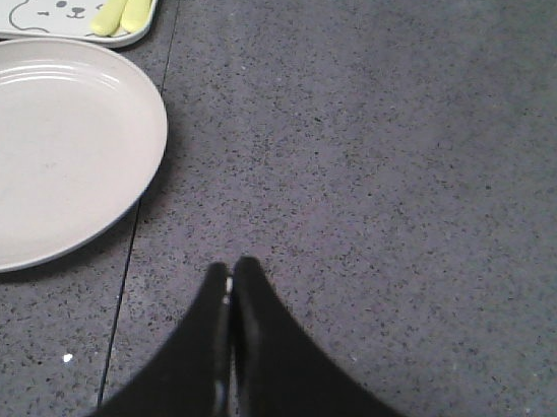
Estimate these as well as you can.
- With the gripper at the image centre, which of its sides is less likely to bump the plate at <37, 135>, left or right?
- Right.
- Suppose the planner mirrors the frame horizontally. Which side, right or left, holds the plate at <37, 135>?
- Right.
